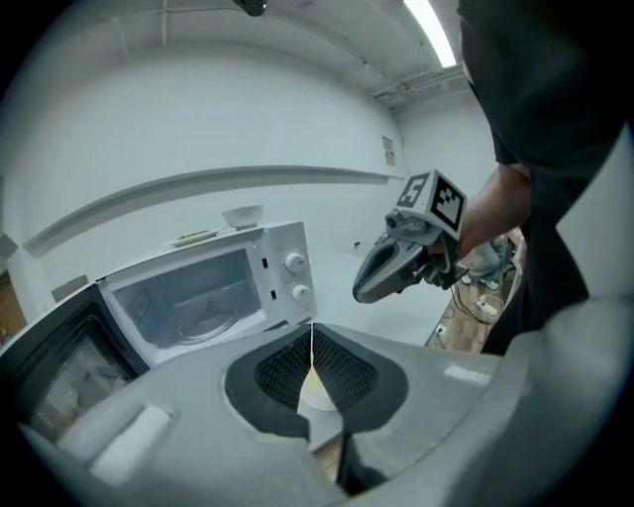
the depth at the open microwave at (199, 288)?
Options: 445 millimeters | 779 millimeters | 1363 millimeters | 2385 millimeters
445 millimeters
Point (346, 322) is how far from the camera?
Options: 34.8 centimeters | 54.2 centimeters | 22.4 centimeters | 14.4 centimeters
34.8 centimeters
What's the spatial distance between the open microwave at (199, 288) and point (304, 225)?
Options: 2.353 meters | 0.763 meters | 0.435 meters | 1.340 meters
1.340 meters
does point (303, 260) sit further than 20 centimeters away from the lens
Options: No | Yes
Yes
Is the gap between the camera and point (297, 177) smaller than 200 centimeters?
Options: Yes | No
Yes
